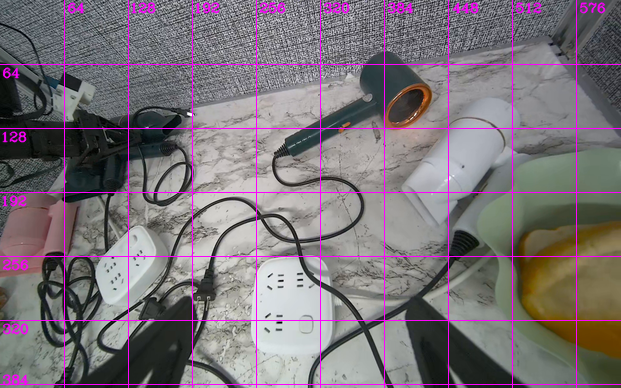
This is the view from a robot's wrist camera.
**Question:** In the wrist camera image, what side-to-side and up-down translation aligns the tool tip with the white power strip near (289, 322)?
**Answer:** left: 1.7 cm, down: 15.1 cm

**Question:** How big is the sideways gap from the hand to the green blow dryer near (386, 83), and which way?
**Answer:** right: 12.8 cm

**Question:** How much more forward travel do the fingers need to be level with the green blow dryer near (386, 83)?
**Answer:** 30.8 cm

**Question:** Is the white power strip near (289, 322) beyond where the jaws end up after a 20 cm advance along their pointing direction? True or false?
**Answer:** false

